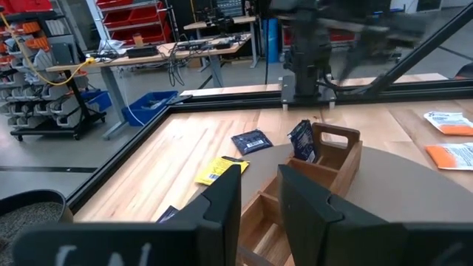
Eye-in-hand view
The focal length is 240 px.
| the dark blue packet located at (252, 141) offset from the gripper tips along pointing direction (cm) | 33.5 |
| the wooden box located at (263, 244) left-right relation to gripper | right |
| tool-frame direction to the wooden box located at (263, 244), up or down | down |
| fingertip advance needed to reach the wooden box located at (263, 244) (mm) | 111 |
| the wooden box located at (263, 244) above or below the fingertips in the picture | below |
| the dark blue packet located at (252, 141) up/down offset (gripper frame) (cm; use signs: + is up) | -11.4 |
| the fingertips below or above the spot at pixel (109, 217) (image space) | above |
